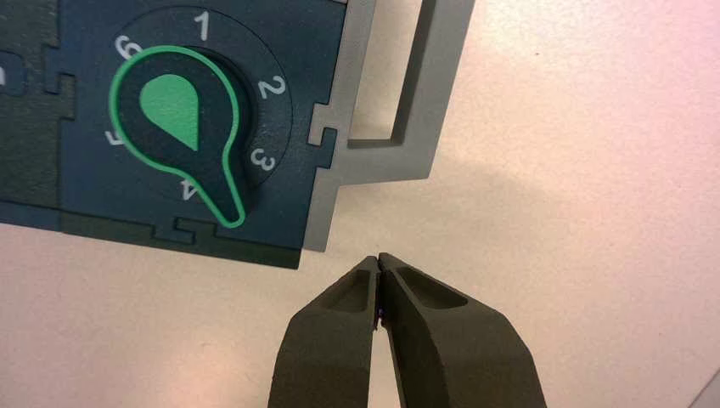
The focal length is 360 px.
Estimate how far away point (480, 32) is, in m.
0.214
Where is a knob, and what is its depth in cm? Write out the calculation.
Position in the image: (182, 127)
Edges: (161, 170), (235, 76)
Span in the image = √((235 - 161)² + (170 - 76)²) = 120 px
Real span ≈ 4.4 cm
Depth = focal length × real span / span in the image = 360 × 4.4 / 120 = 13.2 cm
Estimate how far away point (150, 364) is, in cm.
26.4
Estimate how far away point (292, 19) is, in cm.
12.5
